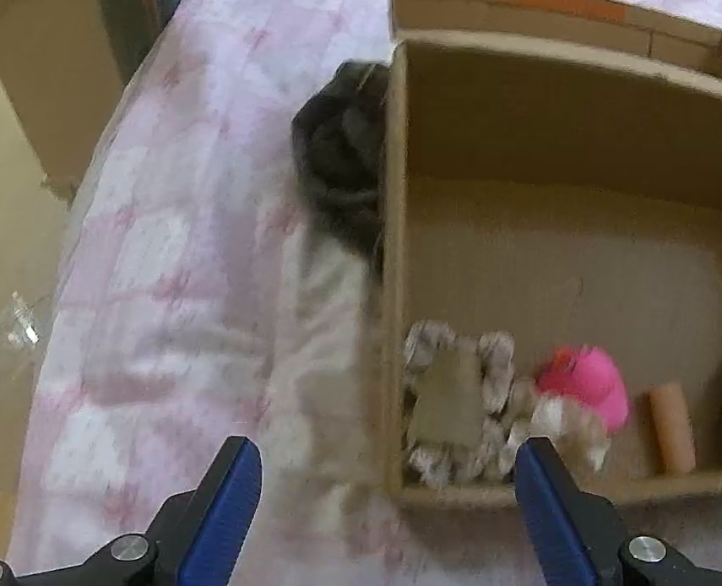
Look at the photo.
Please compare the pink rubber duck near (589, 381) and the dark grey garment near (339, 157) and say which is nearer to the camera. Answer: The pink rubber duck.
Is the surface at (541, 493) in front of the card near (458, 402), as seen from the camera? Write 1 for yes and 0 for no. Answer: 1
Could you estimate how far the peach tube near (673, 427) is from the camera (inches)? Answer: 9.3 inches.
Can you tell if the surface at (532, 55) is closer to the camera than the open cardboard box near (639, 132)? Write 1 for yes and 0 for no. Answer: 1
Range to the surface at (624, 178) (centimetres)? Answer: 28.3 centimetres.
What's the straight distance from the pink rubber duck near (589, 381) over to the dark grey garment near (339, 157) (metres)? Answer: 0.198 metres.
